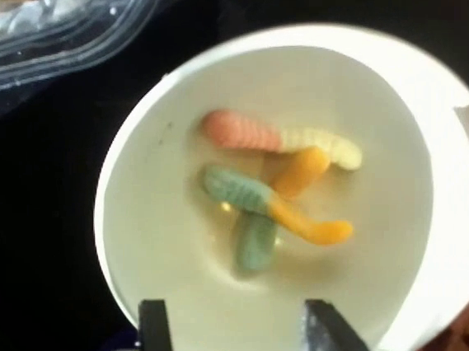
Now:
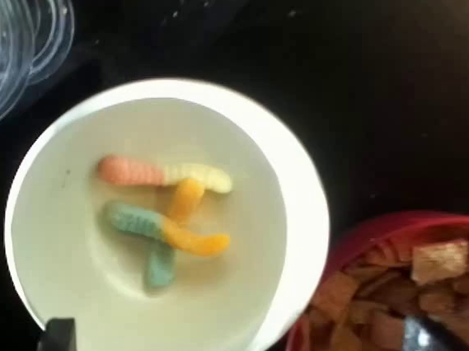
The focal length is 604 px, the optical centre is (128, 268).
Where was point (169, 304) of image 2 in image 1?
[265, 294]
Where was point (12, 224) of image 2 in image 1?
[106, 189]
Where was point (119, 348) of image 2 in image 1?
[206, 343]
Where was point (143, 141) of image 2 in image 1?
[268, 97]
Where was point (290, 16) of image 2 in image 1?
out of view
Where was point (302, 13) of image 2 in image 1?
out of view
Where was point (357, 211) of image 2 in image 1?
out of view
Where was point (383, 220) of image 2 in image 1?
out of view
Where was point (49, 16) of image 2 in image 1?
out of view
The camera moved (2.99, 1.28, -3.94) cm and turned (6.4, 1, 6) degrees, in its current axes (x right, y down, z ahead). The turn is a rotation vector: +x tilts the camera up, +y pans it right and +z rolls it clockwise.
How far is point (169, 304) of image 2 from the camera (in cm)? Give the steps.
In image 1: (265, 294)
Lens distortion: small
Corrected for the turn = (265, 294) rotated by (-6.4, -1, -6) degrees = (261, 348)
Parallax in x = 261 - 169 = 92 px
Pixels from centre = 261 - 128 = 133 px
Depth = (focal length · move right - pixels from centre · move ahead) / parallax = (604 · 2.99 - 133 · (-3.94)) / 92 = (1805.96 - (-524.02)) / 92 = 2329.98 / 92 = 25.3 cm
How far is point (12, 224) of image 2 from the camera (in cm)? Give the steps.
In image 1: (106, 189)
Lens distortion: small
Corrected for the turn = (106, 189) rotated by (-6.4, -1, -6) degrees = (91, 260)
Parallax in x = 91 - 12 = 79 px
Pixels from centre = 91 - 128 = -37 px
Depth = (focal length · move right - pixels from centre · move ahead) / parallax = (604 · 2.99 - (-37) · (-3.94)) / 79 = (1805.96 - 145.78) / 79 = 1660.18 / 79 = 21.0 cm
